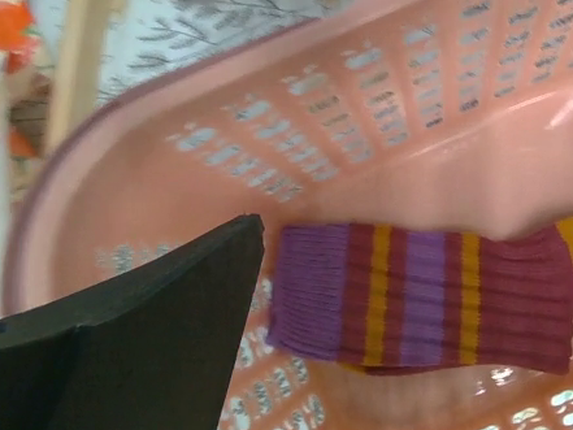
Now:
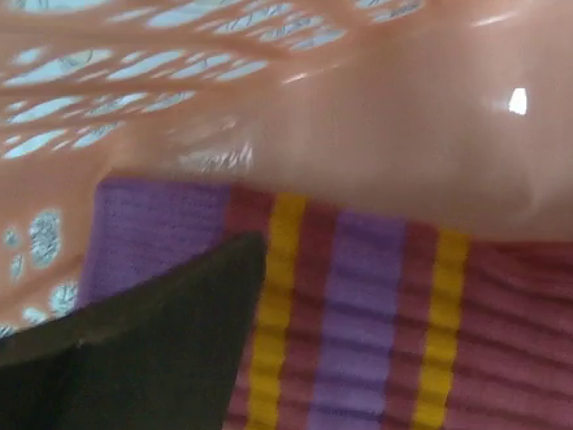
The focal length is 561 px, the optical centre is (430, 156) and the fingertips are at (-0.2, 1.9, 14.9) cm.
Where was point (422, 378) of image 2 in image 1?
[463, 317]
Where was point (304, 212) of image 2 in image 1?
[391, 232]
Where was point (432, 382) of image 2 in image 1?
[468, 318]
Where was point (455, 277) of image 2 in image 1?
[474, 258]
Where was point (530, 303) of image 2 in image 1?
[519, 266]
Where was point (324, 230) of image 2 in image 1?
[402, 240]
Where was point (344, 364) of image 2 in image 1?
[419, 311]
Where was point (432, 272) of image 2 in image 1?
[461, 256]
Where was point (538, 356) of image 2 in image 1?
[528, 296]
